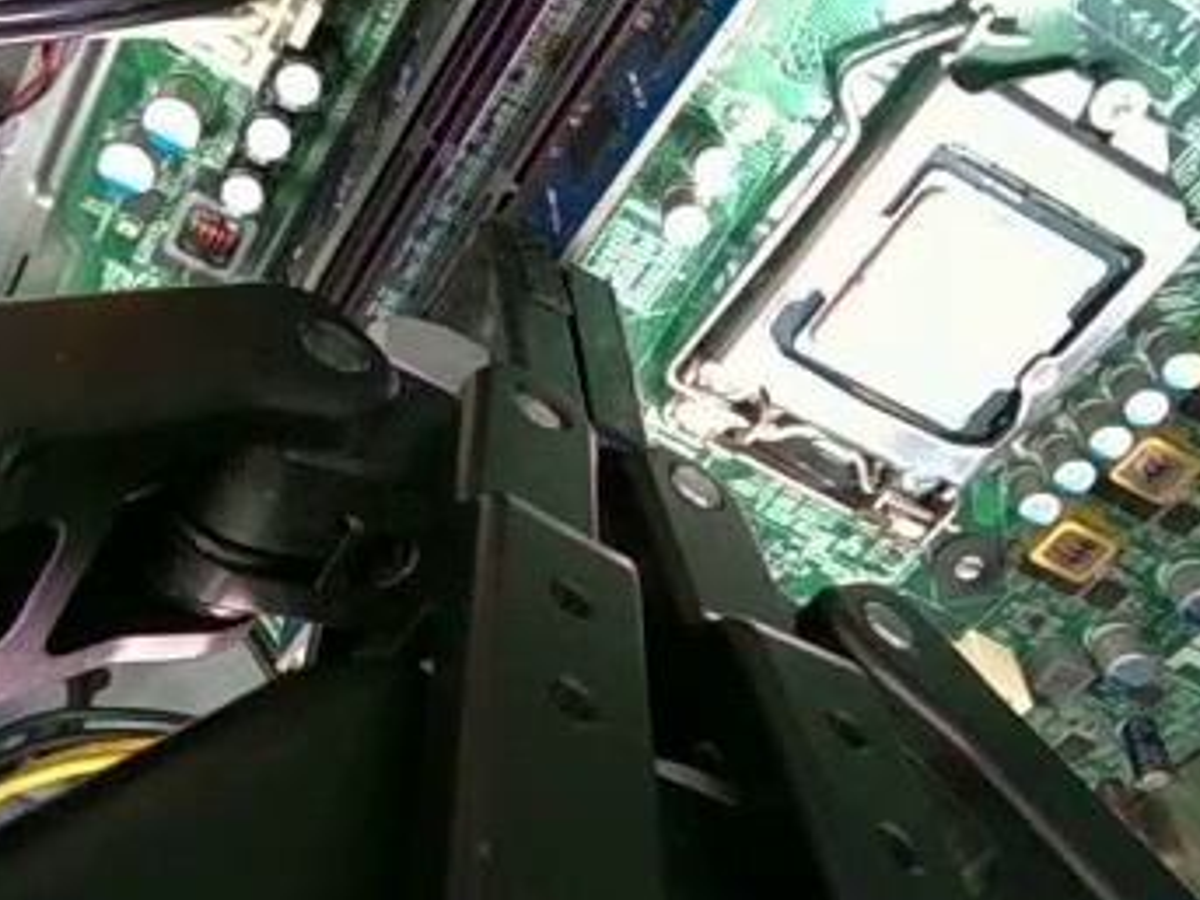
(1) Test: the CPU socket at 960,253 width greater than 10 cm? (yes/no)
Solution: no
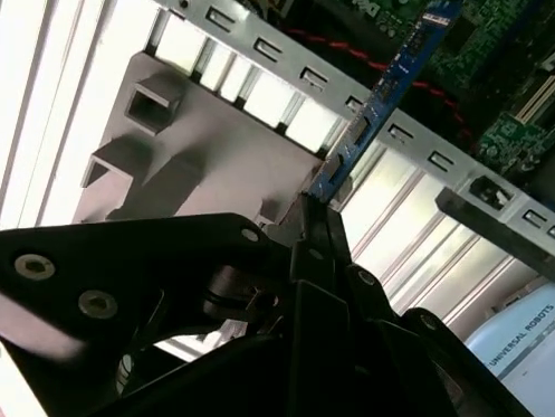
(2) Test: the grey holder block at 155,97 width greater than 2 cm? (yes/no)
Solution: yes
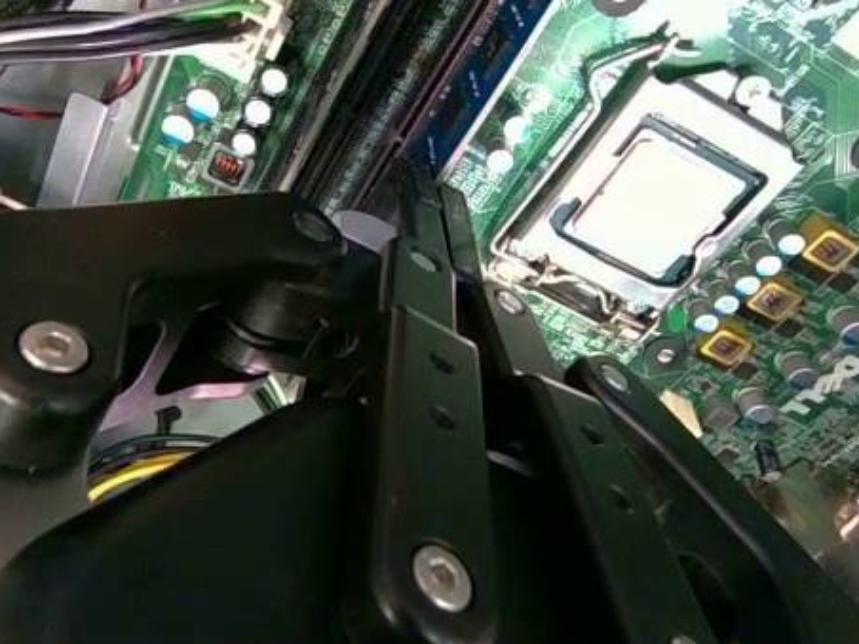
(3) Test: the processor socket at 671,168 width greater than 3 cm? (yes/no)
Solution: yes
